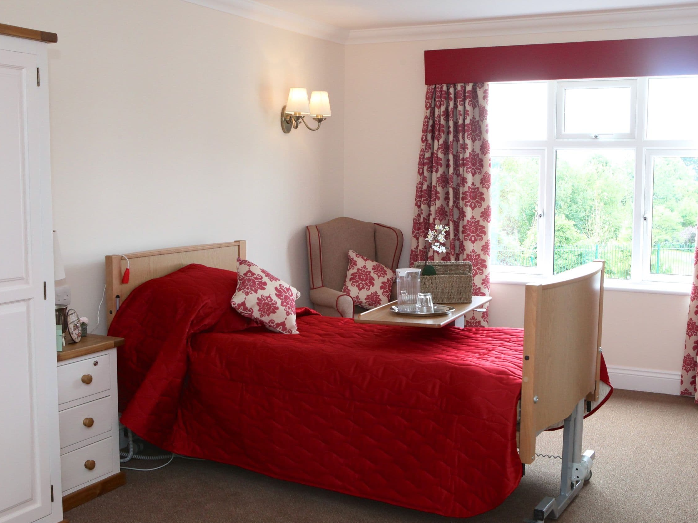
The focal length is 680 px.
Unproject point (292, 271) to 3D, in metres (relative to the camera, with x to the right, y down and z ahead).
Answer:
(-0.39, 0.07, 4.67)

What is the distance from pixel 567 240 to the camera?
473 cm

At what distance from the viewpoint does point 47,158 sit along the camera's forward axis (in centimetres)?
247

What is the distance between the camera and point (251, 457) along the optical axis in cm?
299

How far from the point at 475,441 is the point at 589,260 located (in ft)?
8.71

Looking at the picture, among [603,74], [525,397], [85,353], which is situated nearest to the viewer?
[525,397]

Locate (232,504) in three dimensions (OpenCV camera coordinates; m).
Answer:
(-0.48, 1.01, 2.86)

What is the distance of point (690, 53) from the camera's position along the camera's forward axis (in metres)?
4.13

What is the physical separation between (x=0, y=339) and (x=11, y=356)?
73 millimetres

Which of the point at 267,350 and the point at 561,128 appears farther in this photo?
the point at 561,128

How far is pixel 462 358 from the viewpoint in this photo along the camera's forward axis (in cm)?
274

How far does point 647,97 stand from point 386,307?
97.7 inches

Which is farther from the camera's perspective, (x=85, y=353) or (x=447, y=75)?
(x=447, y=75)

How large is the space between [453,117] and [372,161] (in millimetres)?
711

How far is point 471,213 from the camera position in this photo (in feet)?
15.5

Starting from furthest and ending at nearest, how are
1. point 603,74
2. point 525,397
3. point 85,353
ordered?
point 603,74, point 85,353, point 525,397

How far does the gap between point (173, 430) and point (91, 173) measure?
4.08 ft

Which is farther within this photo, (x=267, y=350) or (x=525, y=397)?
(x=267, y=350)

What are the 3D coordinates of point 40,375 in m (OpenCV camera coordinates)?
(-1.11, 0.41, 2.50)

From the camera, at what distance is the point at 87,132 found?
317cm

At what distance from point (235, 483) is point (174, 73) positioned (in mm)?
2114

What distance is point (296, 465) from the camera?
2860mm

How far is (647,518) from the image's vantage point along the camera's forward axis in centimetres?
271
